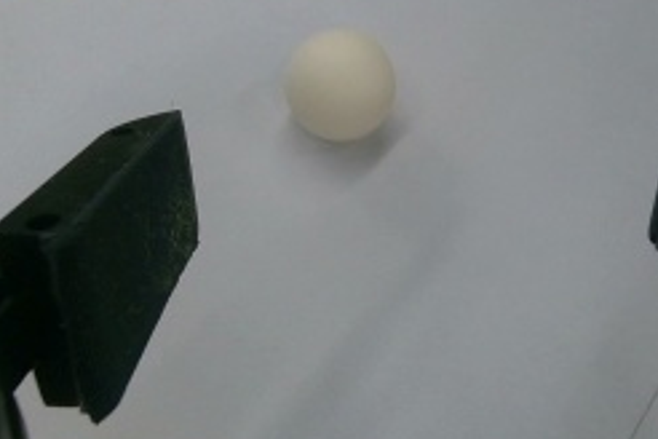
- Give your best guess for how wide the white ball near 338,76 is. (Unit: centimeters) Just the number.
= 3.7
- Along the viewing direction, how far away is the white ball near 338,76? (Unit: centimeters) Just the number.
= 19.4
